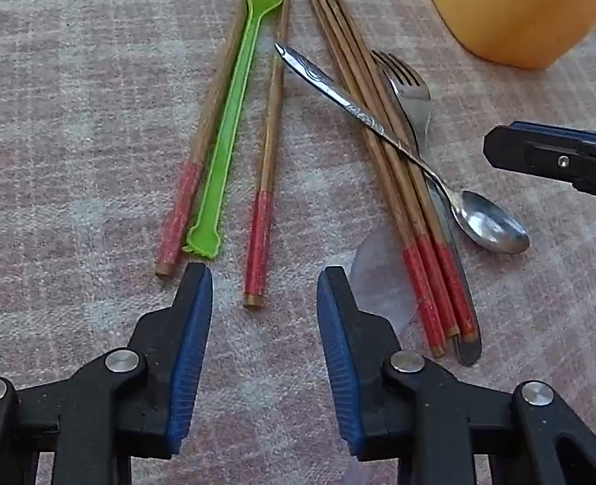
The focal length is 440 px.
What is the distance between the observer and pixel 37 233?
0.468 feet

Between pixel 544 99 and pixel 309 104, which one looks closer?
pixel 309 104

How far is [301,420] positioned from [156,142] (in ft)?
0.41

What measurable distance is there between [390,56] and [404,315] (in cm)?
14.8

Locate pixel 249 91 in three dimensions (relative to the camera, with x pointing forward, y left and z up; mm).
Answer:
(196, 22, 70)

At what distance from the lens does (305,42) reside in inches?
8.62

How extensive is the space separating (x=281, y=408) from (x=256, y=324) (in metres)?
0.03

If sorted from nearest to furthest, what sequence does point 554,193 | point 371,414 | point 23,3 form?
point 371,414 < point 23,3 < point 554,193

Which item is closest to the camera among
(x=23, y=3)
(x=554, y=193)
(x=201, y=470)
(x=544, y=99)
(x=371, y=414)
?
(x=371, y=414)

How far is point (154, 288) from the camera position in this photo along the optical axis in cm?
15.4

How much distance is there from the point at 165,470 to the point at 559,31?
1.103ft

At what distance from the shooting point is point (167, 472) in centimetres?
13.5

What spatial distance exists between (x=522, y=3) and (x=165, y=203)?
24.0 centimetres

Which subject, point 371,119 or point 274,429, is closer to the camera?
point 274,429

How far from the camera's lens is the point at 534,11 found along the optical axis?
223 mm

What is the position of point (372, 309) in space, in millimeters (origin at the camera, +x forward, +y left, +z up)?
(181, -31, -28)

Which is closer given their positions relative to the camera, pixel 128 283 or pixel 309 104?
pixel 128 283

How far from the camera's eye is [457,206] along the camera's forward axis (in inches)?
8.30

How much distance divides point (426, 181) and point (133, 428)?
0.18 meters

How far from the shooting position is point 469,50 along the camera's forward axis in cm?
27.0

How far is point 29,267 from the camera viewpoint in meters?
0.14

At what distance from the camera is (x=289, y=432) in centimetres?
15.5

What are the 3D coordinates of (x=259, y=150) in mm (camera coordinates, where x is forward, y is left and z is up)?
(187, 17, 40)
